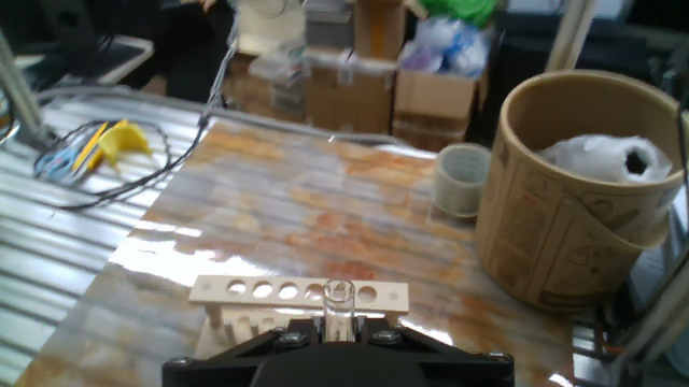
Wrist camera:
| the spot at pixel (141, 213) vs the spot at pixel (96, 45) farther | the spot at pixel (96, 45) |
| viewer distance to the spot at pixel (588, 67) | 171.1 cm |
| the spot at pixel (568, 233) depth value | 51.6 cm |
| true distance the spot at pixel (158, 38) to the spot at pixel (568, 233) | 123.0 cm |
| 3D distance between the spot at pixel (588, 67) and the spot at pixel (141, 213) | 158.2 cm |
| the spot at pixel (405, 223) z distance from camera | 71.6 cm |
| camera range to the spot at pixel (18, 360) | 56.0 cm |
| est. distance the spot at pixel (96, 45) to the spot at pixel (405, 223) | 85.1 cm |
